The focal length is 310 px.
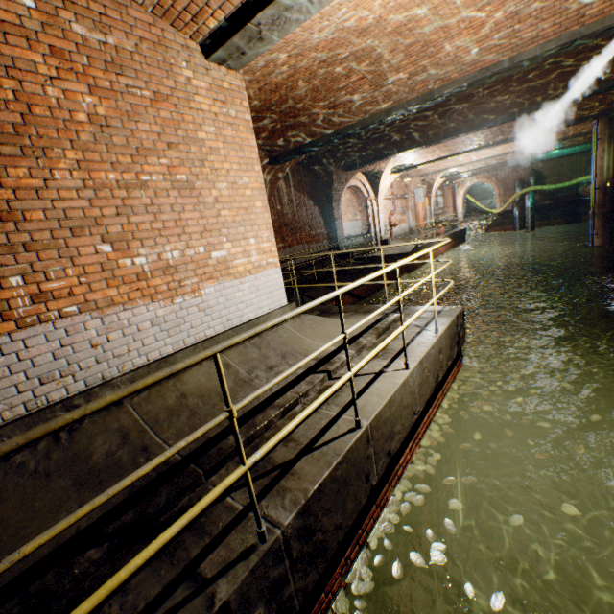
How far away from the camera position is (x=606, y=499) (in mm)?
6934

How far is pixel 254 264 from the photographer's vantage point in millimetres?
4828

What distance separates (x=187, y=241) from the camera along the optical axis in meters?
3.95

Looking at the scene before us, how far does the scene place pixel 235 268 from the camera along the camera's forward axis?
179 inches

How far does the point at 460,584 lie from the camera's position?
533 centimetres

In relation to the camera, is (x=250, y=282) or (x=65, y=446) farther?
(x=250, y=282)

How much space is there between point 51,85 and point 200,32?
198cm

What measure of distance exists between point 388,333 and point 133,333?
370 cm

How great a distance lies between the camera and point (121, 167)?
11.0ft

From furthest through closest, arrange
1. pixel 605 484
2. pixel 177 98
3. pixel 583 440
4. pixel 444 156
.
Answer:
pixel 444 156, pixel 583 440, pixel 605 484, pixel 177 98

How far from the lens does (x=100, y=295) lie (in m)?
3.20

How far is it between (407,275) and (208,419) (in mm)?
16024

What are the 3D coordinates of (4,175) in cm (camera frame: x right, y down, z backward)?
(-260, -113, -264)

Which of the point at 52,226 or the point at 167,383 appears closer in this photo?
the point at 52,226

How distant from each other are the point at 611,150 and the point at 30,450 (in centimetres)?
2138

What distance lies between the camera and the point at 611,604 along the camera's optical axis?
5.19 meters

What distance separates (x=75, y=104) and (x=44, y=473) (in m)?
3.40

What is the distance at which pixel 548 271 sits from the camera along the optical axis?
27.2 meters

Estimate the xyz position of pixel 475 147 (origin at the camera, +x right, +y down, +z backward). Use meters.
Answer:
(8.12, -7.70, -14.80)

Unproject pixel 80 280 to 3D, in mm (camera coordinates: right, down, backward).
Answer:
(-2263, -263, -3062)

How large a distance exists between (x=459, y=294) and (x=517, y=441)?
53.3 ft

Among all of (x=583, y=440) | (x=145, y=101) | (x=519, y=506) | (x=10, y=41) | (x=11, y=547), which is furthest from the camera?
(x=583, y=440)
